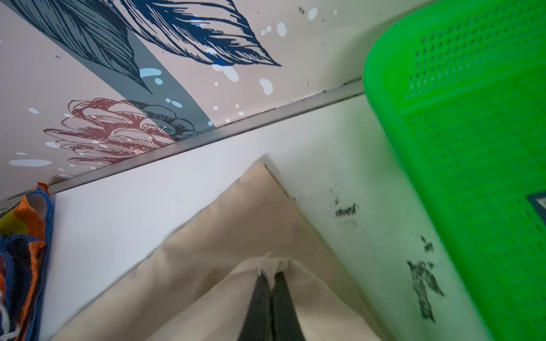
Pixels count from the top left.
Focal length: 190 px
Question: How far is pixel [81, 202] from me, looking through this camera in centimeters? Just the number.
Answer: 36.3

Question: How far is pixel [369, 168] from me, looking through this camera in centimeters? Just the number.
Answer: 23.6

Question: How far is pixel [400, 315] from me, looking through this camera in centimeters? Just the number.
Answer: 18.5

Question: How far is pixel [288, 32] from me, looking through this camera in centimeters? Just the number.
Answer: 23.6

